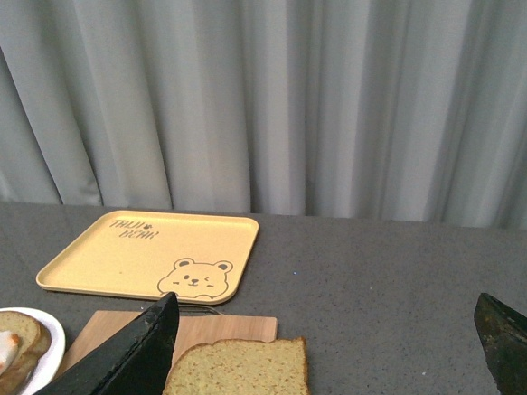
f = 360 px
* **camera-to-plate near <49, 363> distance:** 15 inches
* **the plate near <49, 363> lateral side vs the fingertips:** Left
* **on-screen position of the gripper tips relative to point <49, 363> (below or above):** Above
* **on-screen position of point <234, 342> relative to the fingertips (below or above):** Below
